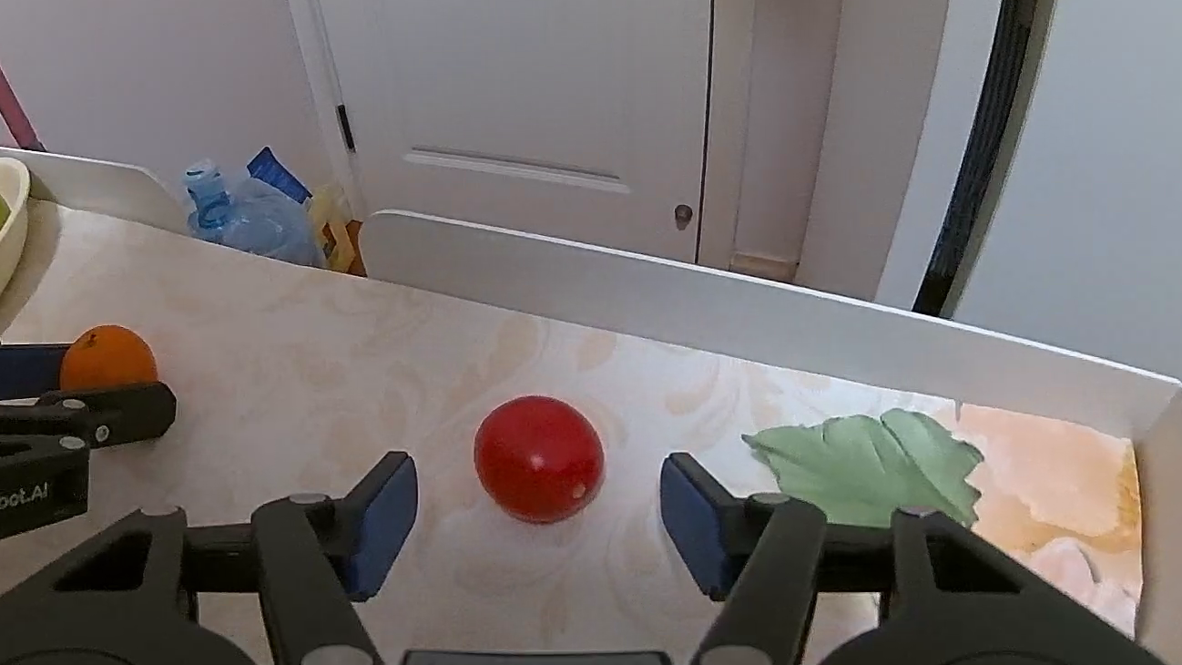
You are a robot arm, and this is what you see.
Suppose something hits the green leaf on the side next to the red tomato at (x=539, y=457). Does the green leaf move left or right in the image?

Right

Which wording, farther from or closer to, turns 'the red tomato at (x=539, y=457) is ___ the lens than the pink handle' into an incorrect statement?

Farther from

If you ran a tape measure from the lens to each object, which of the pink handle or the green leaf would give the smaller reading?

The green leaf

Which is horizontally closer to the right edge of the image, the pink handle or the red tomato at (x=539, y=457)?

The red tomato

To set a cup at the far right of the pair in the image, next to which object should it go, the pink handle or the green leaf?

The green leaf

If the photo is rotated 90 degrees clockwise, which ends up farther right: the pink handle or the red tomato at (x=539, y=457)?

The pink handle

